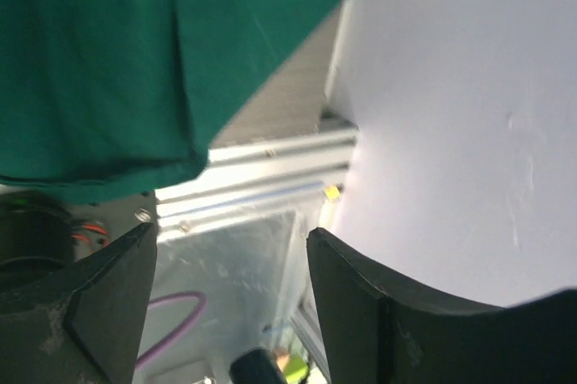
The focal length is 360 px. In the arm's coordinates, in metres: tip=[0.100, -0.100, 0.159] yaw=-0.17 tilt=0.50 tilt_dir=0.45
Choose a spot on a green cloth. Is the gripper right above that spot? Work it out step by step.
Green cloth: at (70, 87)
Going straight down, the gripper lands at: (154, 115)
Error right in the picture ≈ -0.049 m
Error up in the picture ≈ 0.025 m
Picture right, in the arm's axes = (cos(yaw), sin(yaw)) = (cos(-0.17), sin(-0.17)) = (0.986, -0.169)
Picture up, in the arm's axes = (-sin(yaw), cos(yaw)) = (0.169, 0.986)
Move = error right * picture right + error up * picture up = -0.049 * (0.986, -0.169) + 0.025 * (0.169, 0.986) = (-0.044, 0.033) m
Target = tip + move = (0.100, -0.100) + (-0.044, 0.033) = (0.056, -0.067) m
Distance to move = sqrt((-0.044)^2 + 0.033^2) = 0.055 m
Lined up (within 0.02 m)? 0.055 >= 0.02, so no
